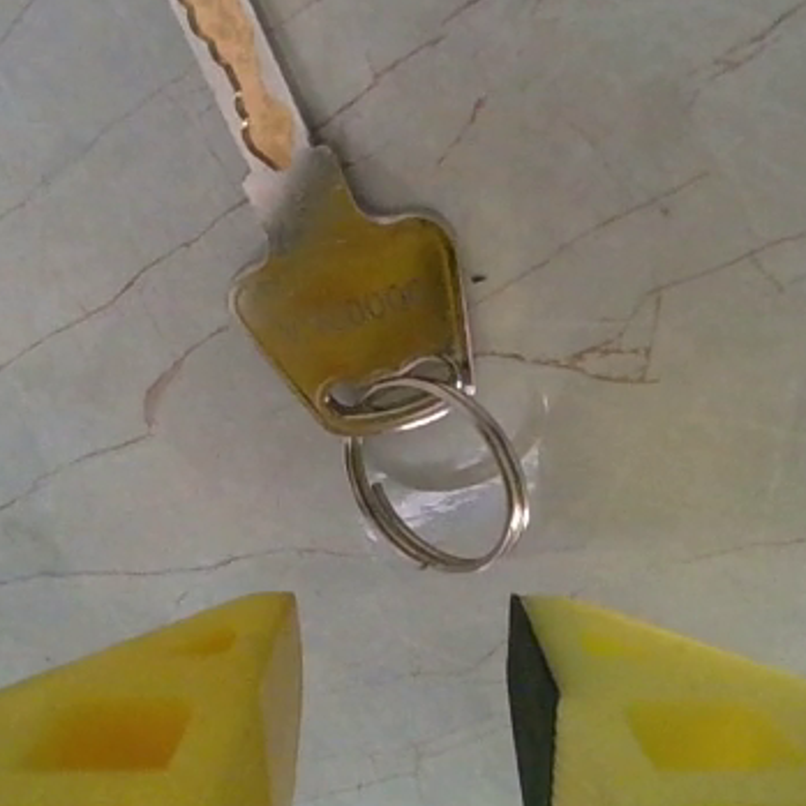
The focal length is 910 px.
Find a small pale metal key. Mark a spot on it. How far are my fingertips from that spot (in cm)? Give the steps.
Where the fingertips would meet: pixel (405, 641), depth ≈ 9.3 cm
Small pale metal key: pixel (352, 308), depth ≈ 9.1 cm
Ahead = object depth − fingertip depth = 9.1 − 9.3 = -0.2 cm
Right of the fingertips ≈ -0.5 cm
Down from the fingertips ≈ -3.4 cm
Total distance = √(ahead² + right² + down²) = √((-0.2)² + (-0.5)² + (-3.4)²) = 3.4 cm
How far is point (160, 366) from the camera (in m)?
0.104
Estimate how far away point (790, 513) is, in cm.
9.2
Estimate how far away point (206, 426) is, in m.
0.106
